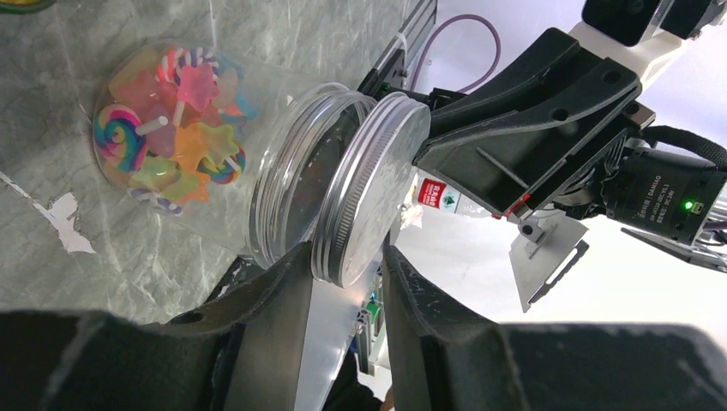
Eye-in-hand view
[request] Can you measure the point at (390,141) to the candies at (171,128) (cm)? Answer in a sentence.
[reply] The candies at (171,128) lies at a distance from the point at (390,141) of about 8.6 centimeters.
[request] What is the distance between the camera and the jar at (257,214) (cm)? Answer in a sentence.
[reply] The jar at (257,214) lies at roughly 13.6 centimeters from the camera.
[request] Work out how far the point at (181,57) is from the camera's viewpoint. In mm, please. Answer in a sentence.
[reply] The point at (181,57) has a depth from the camera of 156 millimeters.
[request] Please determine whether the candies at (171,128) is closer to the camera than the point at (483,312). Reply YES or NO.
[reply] YES
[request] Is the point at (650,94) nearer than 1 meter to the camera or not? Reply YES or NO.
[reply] YES
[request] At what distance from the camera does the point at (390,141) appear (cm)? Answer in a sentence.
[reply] The range from the camera to the point at (390,141) is 13.3 centimeters.
